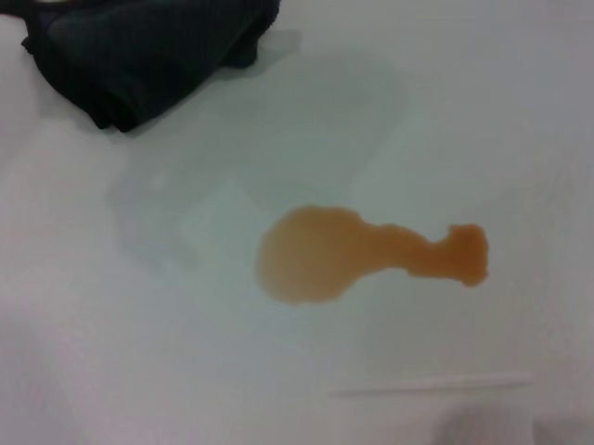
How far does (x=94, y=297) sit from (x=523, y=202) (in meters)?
0.195

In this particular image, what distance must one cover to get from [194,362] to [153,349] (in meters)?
0.018

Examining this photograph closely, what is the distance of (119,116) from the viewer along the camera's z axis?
0.272 meters

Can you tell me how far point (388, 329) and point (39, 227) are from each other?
162mm

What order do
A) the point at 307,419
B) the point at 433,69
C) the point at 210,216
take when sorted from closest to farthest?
the point at 307,419, the point at 210,216, the point at 433,69

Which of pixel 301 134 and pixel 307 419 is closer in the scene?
pixel 307 419

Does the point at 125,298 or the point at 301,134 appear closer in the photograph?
the point at 125,298

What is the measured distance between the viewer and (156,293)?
0.242 m

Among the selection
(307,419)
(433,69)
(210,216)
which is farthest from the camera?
(433,69)

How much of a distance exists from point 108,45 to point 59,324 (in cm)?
13.1

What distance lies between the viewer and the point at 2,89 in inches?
11.40

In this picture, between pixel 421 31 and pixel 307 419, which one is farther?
pixel 421 31

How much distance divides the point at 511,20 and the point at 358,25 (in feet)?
0.270

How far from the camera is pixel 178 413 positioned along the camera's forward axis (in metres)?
0.222

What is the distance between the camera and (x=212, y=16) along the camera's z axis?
10.38 inches

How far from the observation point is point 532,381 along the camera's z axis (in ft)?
0.736

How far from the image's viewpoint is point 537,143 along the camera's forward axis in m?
0.271

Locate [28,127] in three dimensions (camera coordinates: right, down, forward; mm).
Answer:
(-135, -48, 279)

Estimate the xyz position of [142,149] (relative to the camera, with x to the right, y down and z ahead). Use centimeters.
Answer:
(-7.7, -3.6, 27.2)

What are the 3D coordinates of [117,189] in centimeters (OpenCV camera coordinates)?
(-8.7, -1.6, 26.4)

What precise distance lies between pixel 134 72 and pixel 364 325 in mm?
160

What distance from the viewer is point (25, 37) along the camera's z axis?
0.304 m

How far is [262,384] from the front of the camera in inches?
8.89
